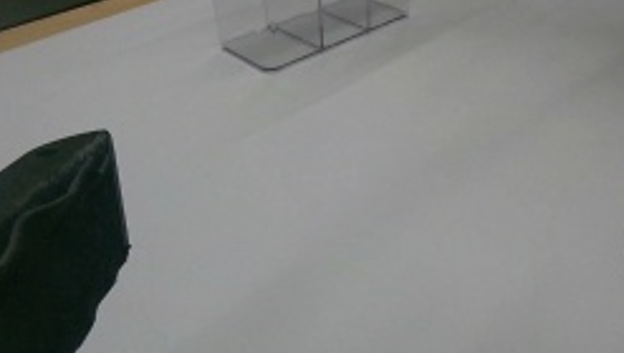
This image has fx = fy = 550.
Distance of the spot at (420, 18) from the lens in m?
0.391 metres
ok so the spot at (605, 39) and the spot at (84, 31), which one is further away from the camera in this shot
the spot at (84, 31)
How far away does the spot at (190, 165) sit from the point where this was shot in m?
0.266 metres
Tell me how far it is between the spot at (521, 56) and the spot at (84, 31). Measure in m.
0.310 metres
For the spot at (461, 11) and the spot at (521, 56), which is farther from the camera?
the spot at (461, 11)
